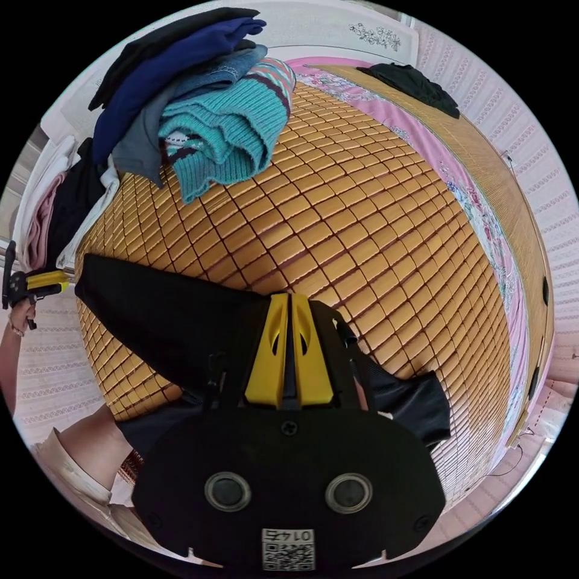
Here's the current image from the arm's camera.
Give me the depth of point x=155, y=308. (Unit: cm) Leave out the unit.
22

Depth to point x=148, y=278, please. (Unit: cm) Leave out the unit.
22

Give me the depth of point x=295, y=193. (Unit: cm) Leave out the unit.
23

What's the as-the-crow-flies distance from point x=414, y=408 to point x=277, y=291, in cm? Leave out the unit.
29

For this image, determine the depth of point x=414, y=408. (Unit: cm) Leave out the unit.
19

